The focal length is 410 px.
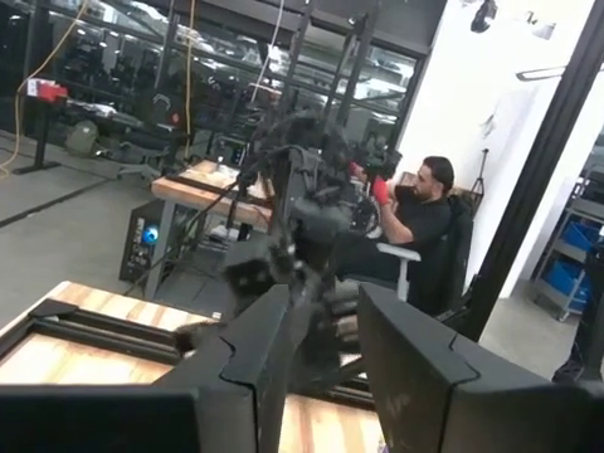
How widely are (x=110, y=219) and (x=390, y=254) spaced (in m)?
2.51

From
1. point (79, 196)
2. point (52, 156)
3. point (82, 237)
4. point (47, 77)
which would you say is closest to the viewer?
point (82, 237)

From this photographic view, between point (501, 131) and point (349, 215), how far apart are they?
4.84 metres

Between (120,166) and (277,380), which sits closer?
(277,380)

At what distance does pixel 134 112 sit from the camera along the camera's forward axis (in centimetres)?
441.7

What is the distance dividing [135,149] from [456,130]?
374.5 centimetres

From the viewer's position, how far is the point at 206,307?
2250 mm

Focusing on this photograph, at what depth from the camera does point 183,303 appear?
7.193 feet

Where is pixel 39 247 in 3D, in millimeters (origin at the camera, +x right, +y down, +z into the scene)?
(-1785, 141, 2703)

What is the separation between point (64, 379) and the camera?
0.59m

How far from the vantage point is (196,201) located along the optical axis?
1903 millimetres

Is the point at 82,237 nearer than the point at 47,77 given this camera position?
Yes

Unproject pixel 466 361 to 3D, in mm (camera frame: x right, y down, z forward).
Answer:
(26, 21, 65)

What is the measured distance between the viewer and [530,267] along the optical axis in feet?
16.08

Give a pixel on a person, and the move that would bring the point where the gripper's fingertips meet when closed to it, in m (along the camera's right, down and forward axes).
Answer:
(420, 222), offset (0.658, -0.045, 2.195)

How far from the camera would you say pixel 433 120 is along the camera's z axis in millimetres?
4792

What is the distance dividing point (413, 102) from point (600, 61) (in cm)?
442.7

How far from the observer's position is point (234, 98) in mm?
4535
